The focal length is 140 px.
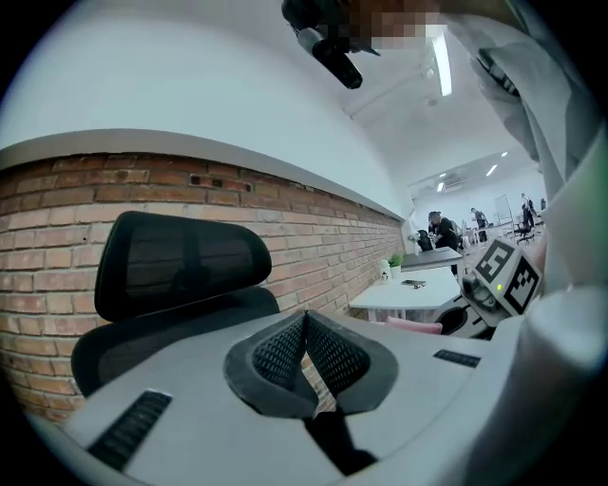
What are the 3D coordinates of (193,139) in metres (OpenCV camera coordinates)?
(-0.334, -0.306, 0.310)

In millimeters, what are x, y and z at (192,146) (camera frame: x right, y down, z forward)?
(-357, -301, 337)

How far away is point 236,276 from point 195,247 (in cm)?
12.6

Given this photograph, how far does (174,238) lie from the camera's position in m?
0.214

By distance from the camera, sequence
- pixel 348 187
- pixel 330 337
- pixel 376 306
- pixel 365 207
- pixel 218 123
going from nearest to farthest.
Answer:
pixel 330 337 < pixel 218 123 < pixel 376 306 < pixel 348 187 < pixel 365 207

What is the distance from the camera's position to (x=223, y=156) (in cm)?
43.0

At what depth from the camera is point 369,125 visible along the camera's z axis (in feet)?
7.506

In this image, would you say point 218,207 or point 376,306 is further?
point 376,306

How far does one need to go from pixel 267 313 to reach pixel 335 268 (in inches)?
21.44

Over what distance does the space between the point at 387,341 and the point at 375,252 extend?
1561mm

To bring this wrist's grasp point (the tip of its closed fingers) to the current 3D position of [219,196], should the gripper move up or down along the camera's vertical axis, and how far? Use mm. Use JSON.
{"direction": "up", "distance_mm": 219}

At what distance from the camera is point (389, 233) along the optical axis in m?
2.091

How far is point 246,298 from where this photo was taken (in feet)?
1.403

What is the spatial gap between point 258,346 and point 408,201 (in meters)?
3.902

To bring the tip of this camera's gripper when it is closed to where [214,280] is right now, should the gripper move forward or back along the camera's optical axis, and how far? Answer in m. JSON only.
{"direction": "forward", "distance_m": 0.179}

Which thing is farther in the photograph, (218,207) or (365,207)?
(365,207)

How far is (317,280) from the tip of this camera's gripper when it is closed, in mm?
657

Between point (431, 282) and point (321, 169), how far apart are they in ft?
3.534

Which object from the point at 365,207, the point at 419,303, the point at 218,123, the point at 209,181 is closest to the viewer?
the point at 218,123

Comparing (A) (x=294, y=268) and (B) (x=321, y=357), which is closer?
(B) (x=321, y=357)

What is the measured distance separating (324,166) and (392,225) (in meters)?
2.273

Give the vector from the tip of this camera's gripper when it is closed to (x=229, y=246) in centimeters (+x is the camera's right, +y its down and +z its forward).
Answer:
(-19.3, -3.9, 22.0)

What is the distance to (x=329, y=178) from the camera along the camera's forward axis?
76.5cm

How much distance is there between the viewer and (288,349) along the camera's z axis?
8.1 centimetres

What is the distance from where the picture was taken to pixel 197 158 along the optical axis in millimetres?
434

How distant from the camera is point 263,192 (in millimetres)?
627

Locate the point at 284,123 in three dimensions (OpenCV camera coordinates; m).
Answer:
(-0.100, -0.592, 0.601)
